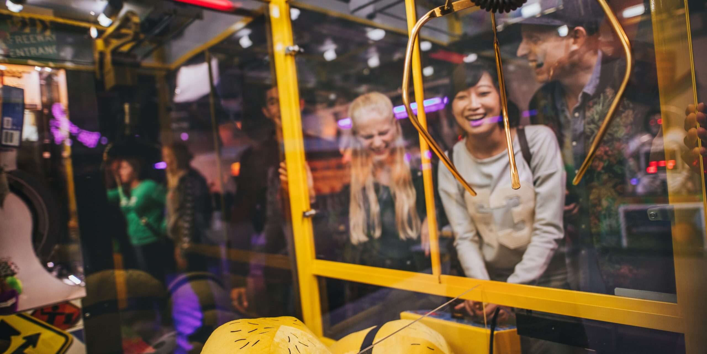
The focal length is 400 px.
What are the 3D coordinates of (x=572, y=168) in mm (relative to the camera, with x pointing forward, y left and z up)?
(1345, -731, 28)

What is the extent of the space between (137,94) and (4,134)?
1.74 ft

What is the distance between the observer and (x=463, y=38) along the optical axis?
1549mm

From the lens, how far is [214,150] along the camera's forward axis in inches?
83.2

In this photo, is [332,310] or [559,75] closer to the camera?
[559,75]

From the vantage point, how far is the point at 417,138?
172 centimetres

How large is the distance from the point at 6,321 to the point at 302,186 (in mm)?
1298

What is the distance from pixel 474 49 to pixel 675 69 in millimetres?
623

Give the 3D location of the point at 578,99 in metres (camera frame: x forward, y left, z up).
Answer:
(1.32, -0.74, 0.25)

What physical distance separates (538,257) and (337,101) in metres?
1.16

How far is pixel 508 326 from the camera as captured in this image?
1229 mm

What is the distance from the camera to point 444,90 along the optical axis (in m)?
1.61

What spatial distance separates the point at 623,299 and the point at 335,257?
125 centimetres

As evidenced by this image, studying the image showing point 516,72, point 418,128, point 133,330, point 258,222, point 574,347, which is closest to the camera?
point 418,128

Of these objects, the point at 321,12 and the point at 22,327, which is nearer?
the point at 22,327

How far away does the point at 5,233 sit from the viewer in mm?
1491

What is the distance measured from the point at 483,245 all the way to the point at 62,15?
6.41 ft

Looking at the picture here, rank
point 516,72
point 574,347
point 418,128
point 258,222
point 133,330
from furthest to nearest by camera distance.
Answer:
point 258,222 > point 133,330 > point 516,72 > point 574,347 > point 418,128

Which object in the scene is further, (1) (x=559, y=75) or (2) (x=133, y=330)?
(2) (x=133, y=330)

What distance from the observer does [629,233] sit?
1.25 meters

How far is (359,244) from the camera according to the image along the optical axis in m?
1.98

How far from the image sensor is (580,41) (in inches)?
51.5

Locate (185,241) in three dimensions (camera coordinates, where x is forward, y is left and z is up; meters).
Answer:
(1.99, 0.83, -0.32)
